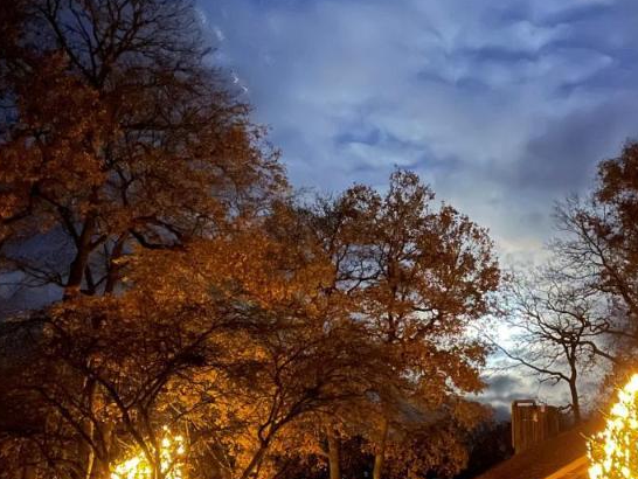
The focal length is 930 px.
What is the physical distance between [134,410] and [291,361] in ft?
9.95

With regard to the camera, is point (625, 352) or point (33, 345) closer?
point (33, 345)

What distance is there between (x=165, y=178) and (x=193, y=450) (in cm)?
689

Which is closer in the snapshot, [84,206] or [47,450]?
[47,450]

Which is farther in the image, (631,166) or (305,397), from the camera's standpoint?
(631,166)

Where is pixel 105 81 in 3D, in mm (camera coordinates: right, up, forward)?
(-5100, 3846, 23392)

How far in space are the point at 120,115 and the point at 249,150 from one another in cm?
311

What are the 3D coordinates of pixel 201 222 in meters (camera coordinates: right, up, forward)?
(-2.83, 0.42, 23.42)

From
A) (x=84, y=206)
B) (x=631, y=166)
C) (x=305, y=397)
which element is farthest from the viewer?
(x=631, y=166)

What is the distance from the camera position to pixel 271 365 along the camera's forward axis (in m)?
17.7

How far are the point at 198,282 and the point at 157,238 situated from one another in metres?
2.66

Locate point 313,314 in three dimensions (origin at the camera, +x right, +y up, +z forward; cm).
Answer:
(-8, -171, 2115)

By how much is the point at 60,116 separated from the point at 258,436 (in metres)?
8.09

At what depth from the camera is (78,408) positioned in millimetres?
17245

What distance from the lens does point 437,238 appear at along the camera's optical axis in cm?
3607

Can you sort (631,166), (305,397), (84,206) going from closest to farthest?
1. (305,397)
2. (84,206)
3. (631,166)

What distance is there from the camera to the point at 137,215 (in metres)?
22.6

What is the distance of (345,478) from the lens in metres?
43.9

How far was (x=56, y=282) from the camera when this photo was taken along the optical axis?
2268 cm

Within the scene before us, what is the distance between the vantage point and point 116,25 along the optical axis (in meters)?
23.4

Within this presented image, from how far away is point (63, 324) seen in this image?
19.4m

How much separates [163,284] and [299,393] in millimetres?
5023

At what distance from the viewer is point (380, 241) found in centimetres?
3679
